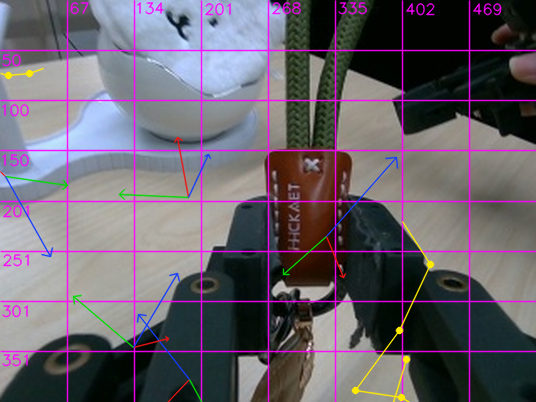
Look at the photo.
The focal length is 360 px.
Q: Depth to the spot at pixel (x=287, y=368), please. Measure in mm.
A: 90 millimeters, roughly.
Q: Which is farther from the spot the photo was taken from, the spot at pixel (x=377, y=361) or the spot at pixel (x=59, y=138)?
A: The spot at pixel (x=59, y=138) is farther.
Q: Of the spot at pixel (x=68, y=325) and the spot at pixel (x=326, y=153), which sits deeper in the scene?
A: The spot at pixel (x=68, y=325) is deeper.
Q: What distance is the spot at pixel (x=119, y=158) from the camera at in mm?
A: It's 298 millimeters away.
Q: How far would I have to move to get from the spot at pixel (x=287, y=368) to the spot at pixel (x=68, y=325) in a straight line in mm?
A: approx 153 millimeters
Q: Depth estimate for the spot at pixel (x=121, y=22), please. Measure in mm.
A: Depth: 248 millimeters.
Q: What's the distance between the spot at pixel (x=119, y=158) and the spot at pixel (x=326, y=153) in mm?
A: Roughly 242 millimeters in a straight line.
